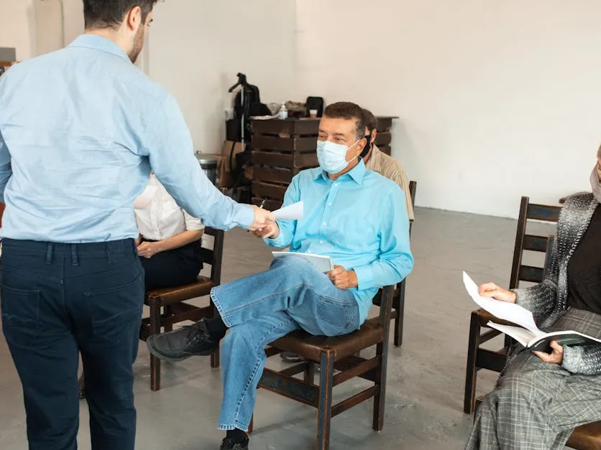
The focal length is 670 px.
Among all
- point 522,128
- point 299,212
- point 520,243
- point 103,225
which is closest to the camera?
point 103,225

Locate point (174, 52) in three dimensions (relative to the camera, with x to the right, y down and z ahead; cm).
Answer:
(-145, -198, 772)

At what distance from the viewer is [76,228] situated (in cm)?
156

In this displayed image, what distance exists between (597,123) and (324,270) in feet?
17.7

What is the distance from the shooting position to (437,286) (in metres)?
4.64

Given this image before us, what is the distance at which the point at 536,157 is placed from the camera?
718 centimetres

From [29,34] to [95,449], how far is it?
308 inches

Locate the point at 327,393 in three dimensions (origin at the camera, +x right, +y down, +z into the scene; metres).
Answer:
(0.09, 0.58, 2.31)

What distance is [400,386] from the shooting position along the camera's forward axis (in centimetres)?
308

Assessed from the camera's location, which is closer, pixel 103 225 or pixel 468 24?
pixel 103 225

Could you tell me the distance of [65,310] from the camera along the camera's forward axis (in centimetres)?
161

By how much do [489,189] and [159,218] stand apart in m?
5.30

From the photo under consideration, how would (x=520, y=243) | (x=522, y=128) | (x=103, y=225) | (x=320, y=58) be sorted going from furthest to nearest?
(x=320, y=58) > (x=522, y=128) > (x=520, y=243) > (x=103, y=225)

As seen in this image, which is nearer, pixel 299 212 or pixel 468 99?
pixel 299 212

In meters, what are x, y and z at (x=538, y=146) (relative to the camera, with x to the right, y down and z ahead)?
(2.54, -0.84, 7.15)

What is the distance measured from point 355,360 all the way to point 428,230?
4.12 metres

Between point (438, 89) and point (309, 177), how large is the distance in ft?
17.9

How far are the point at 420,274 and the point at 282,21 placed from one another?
5.20m

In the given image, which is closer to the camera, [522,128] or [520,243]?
[520,243]

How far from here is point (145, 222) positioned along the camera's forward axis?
3081 mm

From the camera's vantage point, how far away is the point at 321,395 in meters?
2.31

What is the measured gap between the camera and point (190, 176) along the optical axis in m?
1.71

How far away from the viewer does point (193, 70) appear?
7.99 m
